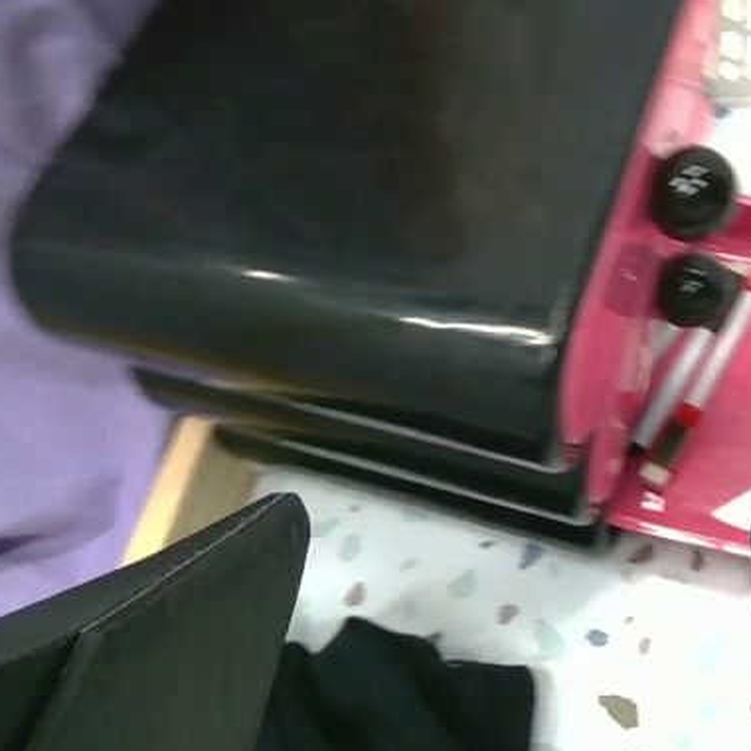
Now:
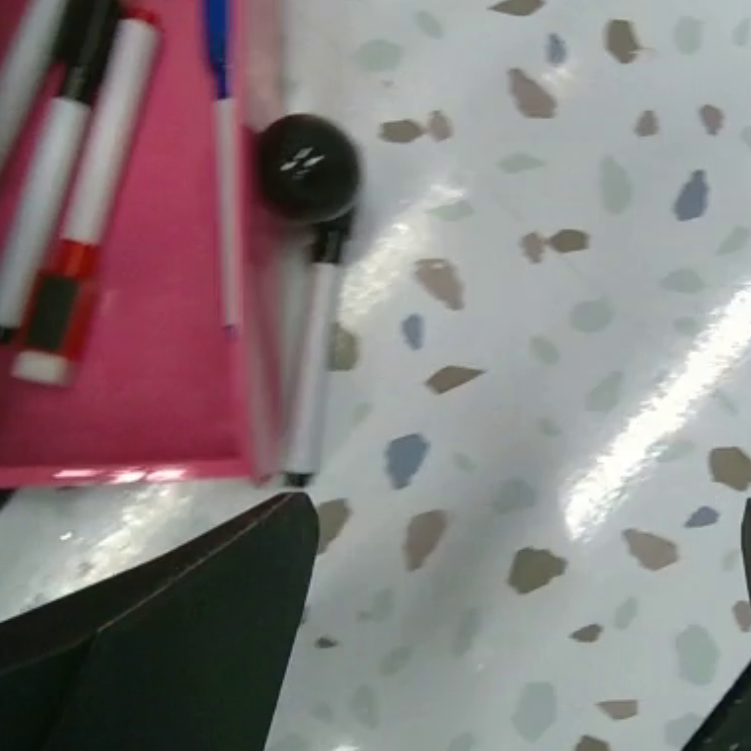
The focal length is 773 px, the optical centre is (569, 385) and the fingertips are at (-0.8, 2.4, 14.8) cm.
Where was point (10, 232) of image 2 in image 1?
[656, 394]
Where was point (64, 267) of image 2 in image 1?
[681, 419]
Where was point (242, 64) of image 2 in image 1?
out of view
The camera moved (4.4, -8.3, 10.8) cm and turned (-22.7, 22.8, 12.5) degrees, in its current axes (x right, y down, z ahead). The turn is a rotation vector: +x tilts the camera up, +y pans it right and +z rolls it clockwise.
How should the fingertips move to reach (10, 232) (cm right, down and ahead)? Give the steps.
In image 1: (656, 394)
Lens distortion: small
Without the rotation = (656, 394) rotated by (22.7, -22.8, -12.5) degrees = (297, 79)
Shift in x = 297 - 10 = 287 px
Pixels from centre = 297 - 569 = -272 px
Depth = (focal length * move right - pixels from centre * move ahead) / shift = (773 * 4.4 - (-272) * 10.8) / 287 = (3401.2 - (-2937.6)) / 287 = 6338.8 / 287 = 22.1 cm
Right of the camera: about -16.2 cm
Down from the camera: about -4.5 cm
Offset = (right, down, depth) - fingertips = (-16.2, -4.5, 22.1) - (-0.8, 2.4, 14.8) = (-15.4, -6.9, 7.3) cm
Between the fingers? no
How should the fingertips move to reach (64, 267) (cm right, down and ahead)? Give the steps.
In image 1: (681, 419)
Lens distortion: small
Without the rotation = (681, 419) rotated by (22.7, -22.8, -12.5) degrees = (332, 104)
Shift in x = 332 - 64 = 268 px
Pixels from centre = 332 - 569 = -237 px
Depth = (focal length * move right - pixels from centre * move ahead) / shift = (773 * 4.4 - (-237) * 10.8) / 268 = (3401.2 - (-2559.6)) / 268 = 5960.8 / 268 = 22.2 cm
Right of the camera: about -14.7 cm
Down from the camera: about -3.4 cm
Offset = (right, down, depth) - fingertips = (-14.7, -3.4, 22.2) - (-0.8, 2.4, 14.8) = (-13.9, -5.8, 7.4) cm
Between the fingers? no
